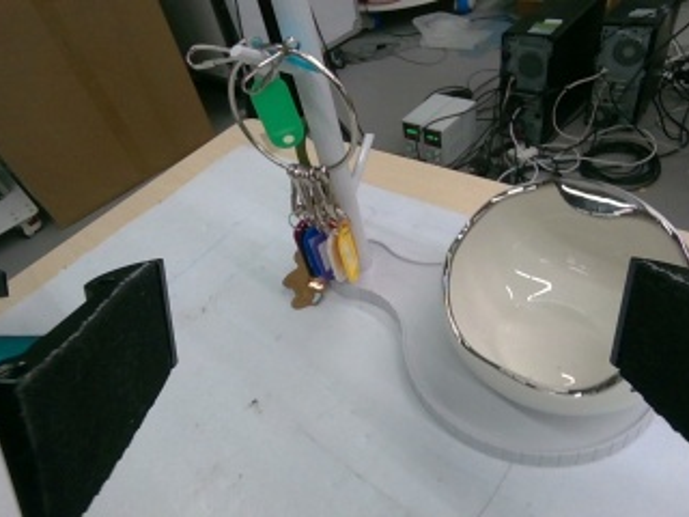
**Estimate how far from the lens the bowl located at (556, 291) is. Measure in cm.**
31.3 centimeters

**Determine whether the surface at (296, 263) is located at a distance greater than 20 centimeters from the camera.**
yes

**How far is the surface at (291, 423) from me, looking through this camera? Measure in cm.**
32.2 centimeters

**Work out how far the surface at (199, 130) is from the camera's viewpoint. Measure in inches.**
77.3 inches

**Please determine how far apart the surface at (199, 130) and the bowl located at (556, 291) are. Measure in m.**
1.901 meters

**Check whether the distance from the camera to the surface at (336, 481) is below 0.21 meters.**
no

